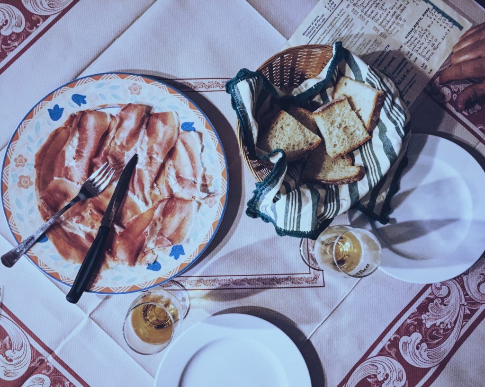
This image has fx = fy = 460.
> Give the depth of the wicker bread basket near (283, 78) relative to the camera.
As far as I can tell, the wicker bread basket near (283, 78) is 59.9 cm from the camera.
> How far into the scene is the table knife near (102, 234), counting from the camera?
The camera sees the table knife near (102, 234) at a depth of 59.8 cm.
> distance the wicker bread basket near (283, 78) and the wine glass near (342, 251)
The distance separating the wicker bread basket near (283, 78) and the wine glass near (342, 251) is roughly 23.7 cm.
